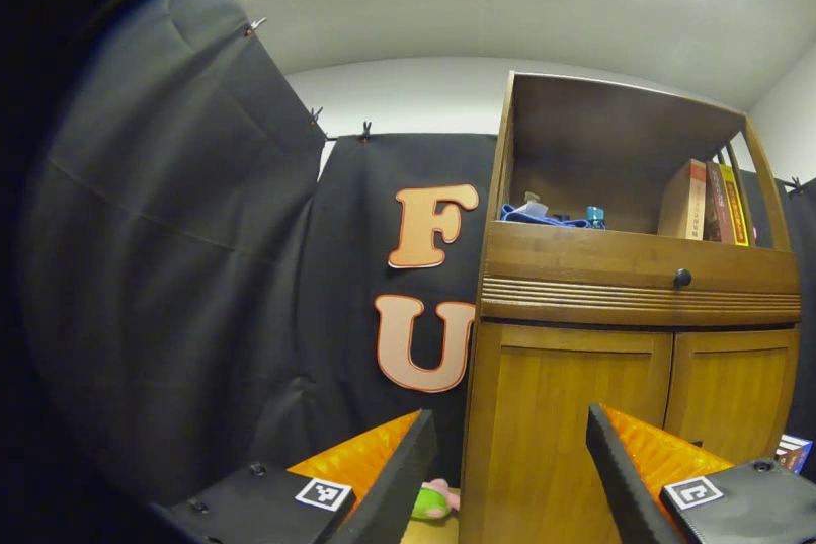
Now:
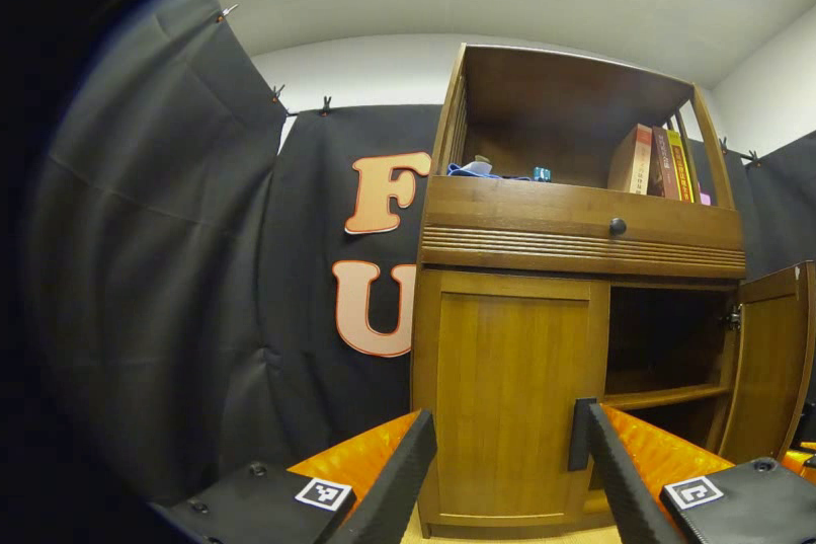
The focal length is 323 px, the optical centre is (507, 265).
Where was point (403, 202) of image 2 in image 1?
[448, 236]
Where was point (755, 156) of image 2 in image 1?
[798, 183]
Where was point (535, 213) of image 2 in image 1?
[598, 264]
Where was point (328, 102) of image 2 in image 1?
[368, 128]
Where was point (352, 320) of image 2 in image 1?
[394, 354]
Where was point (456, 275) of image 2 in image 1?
[517, 328]
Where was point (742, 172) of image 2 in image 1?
[787, 202]
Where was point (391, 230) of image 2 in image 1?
[436, 266]
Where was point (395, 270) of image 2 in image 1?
[440, 308]
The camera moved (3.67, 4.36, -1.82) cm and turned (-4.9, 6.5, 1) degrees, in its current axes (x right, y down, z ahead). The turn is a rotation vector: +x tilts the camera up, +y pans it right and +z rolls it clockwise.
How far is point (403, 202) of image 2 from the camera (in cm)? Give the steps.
In image 1: (448, 236)
Lens distortion: too large to triangulate
Depth by eye ≈ 96.6 cm
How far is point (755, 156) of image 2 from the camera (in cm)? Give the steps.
In image 1: (798, 183)
Lens distortion: too large to triangulate
Depth by eye ≈ 115.0 cm
